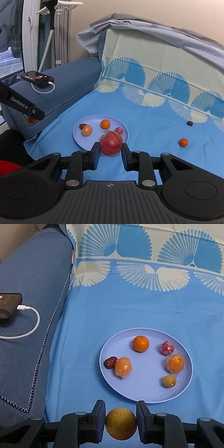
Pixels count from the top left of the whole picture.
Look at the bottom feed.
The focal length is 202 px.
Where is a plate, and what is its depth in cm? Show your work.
Pixel: (146, 392)
Edges: (99, 357), (191, 373)
Size in pixels = √((191 − 99)² + (373 − 357)²) = 93 px
Actual size ≈ 19.9 cm
Distance = focal length × actual size ÷ size in pixels = 202 × 19.9 ÷ 93 = 43.2 cm
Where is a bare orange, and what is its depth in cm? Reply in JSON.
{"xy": [140, 344], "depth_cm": 44.9}
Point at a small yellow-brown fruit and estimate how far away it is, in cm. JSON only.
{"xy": [170, 381], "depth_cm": 39.3}
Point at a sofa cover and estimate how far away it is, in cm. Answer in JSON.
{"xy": [223, 370], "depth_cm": 43.6}
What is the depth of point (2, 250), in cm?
81.6
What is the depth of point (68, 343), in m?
0.463
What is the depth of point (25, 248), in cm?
50.0
